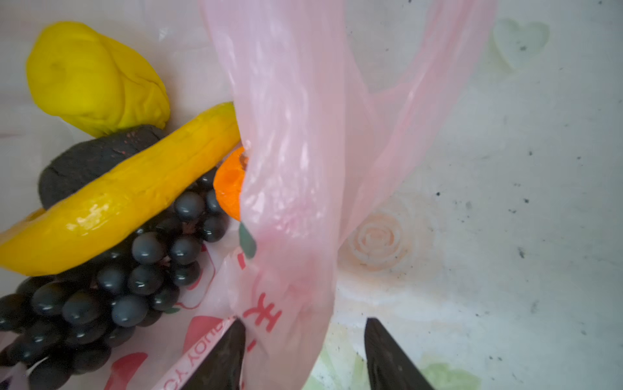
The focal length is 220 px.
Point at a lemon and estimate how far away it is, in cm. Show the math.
Location: (94, 77)
Endpoints: (78, 128), (120, 43)
Apparent span = sqrt((120 - 78)**2 + (128 - 43)**2) = 95 px
True span ~ 5.9 cm
Depth = focal length * true span / apparent span = 220 * 5.9 / 95 = 13.7 cm
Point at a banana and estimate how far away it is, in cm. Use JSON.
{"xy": [135, 199], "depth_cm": 12.2}
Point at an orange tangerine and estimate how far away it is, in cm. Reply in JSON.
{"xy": [229, 185], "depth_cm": 13.0}
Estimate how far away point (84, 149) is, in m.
0.135
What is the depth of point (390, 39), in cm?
16.1
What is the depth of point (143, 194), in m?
0.124
